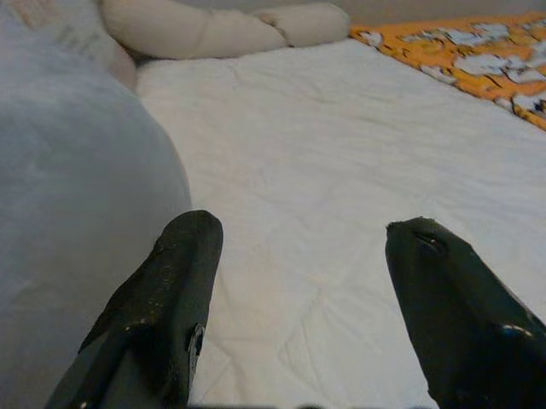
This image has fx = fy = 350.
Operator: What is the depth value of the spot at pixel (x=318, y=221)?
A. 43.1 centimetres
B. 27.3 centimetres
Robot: A
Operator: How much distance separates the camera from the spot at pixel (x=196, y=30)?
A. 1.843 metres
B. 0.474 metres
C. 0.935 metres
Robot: C
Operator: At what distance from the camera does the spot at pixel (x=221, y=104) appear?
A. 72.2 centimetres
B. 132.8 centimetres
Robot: A
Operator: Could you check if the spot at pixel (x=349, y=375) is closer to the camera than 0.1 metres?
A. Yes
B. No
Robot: B
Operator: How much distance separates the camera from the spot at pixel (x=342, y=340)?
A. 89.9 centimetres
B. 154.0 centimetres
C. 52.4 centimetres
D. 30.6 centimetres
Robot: D
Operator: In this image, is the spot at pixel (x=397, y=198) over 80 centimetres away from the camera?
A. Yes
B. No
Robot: B
